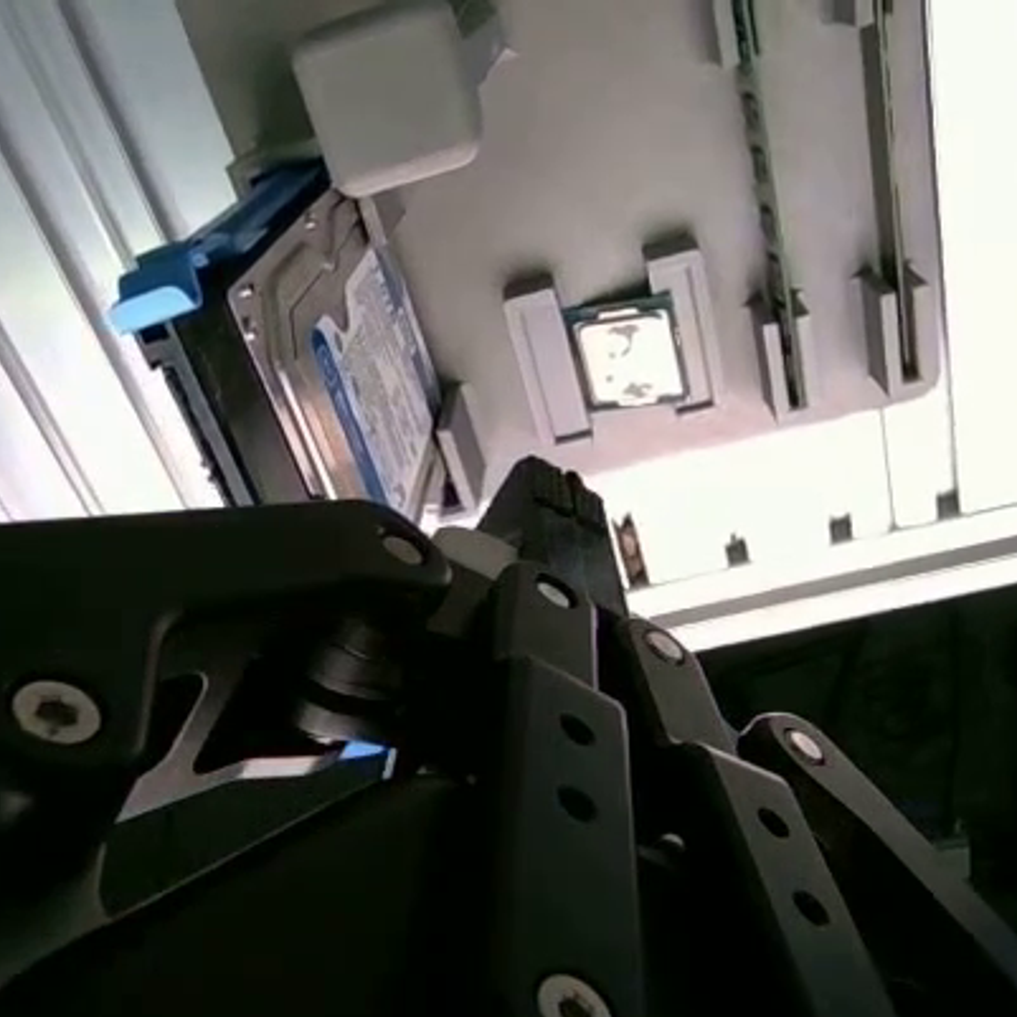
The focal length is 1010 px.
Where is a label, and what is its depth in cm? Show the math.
Location: (371, 361)
Endpoints: (347, 289), (419, 490)
Size in the image = sqrt((419 - 347)^2 + (490 - 289)^2) = 214 px
Actual size: about 6.0 cm
Depth = focal length * actual size / size in the image = 1010 * 6.0 / 214 = 28.3 cm
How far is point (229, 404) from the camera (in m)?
0.205
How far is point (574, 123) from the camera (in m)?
0.307
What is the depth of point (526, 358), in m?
0.339
